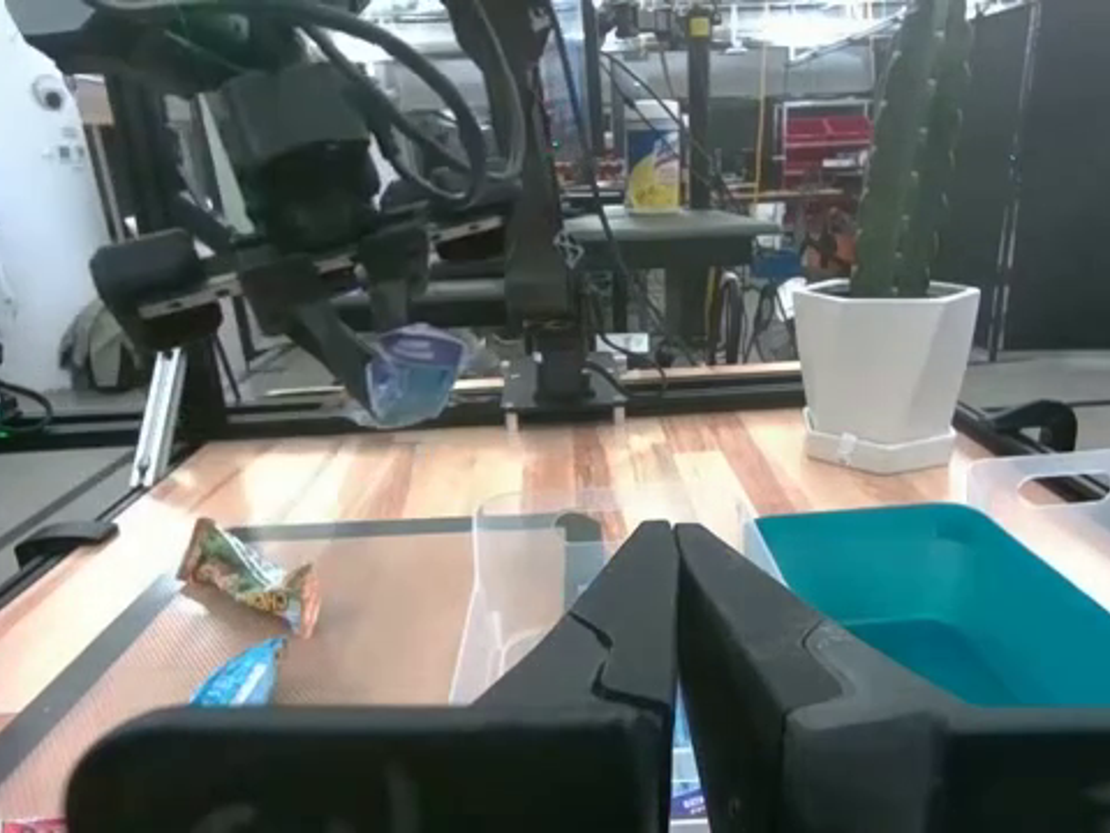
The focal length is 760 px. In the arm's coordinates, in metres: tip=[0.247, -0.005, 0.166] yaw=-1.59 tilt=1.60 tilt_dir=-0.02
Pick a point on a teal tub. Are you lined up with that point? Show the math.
Teal tub: at (933, 586)
Where the gripper would land if lowered straight down: below the picture
Gap right in the picture ≈ 0.172 m
Gap up in the picture ≈ 0.258 m
Picture right, in the arm's axes = (cos(yaw), sin(yaw)) = (cos(-1.59), sin(-1.59)) = (-0.019, -1.000)
Picture up, in the arm's axes = (-sin(yaw), cos(yaw)) = (1.000, -0.019)
Move = gap right × picture right + gap up × picture up = 0.172 × (-0.019, -1.000) + 0.258 × (1.000, -0.019) = (0.255, -0.177) m
Target = tip + move = (0.247, -0.005) + (0.255, -0.177) = (0.502, -0.182) m
Length of the move = √(0.255² + (-0.177)²) = 0.310 m
Lined up (within 0.02 m)? 0.310 ≥ 0.02, so no
